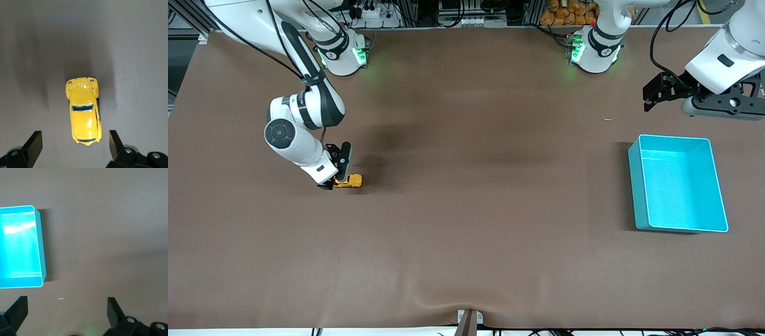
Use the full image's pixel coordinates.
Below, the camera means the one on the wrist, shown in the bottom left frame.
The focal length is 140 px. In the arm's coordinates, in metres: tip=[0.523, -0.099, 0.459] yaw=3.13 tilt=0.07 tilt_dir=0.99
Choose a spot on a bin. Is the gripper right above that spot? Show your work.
Bin: at (41, 256)
Spot straight below the gripper: (77, 252)
Error right in the image ≈ -0.154 m
Error up in the image ≈ -0.005 m
Image right, in the arm's axes = (cos(yaw), sin(yaw)) = (cos(3.13), sin(3.13)) = (-1.000, 0.012)
Image up, in the arm's axes = (-sin(yaw), cos(yaw)) = (-0.012, -1.000)
Move = error right · image right + error up · image up = -0.154 · (-1.000, 0.012) + (-0.005) · (-0.012, -1.000) = (0.154, 0.003) m
Goal = tip + move = (0.523, -0.099) + (0.154, 0.003) = (0.677, -0.096) m
Length of the move = √(0.154² + 0.003²) = 0.154 m
Lined up (within 0.02 m)? 0.154 ≥ 0.02, so no
